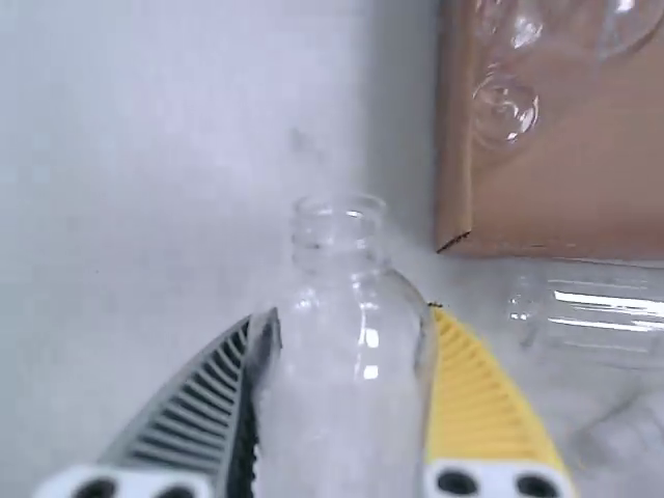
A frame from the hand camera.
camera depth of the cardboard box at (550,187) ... 8.0 inches
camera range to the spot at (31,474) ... 8.0 inches
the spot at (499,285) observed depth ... 7.9 inches
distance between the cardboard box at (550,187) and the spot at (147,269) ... 7.1 inches
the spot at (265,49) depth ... 8.4 inches
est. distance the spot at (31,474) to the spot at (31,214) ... 4.5 inches
